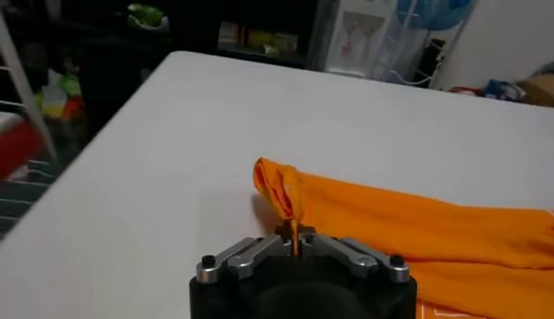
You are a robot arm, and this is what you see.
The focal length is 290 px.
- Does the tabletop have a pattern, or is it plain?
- Plain, with no pattern
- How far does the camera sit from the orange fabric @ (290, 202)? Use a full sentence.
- From the viewpoint of this photo, the orange fabric @ (290, 202) is 25.7 centimeters away.
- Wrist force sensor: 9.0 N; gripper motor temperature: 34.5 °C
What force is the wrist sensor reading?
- The wrist force sensor reads 9.0 N.
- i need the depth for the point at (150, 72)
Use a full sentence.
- Looking through the camera, the point at (150, 72) is about 104.0 centimeters away.
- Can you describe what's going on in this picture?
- A black gripper with metal linkages is pinching a piece of orange cloth that lies on a white tabletop. Behind the table there are dark shelves and assorted clutter, slightly blurred.
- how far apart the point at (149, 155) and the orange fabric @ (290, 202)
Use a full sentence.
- The real-world distance between the point at (149, 155) and the orange fabric @ (290, 202) is approximately 18.6 centimeters.
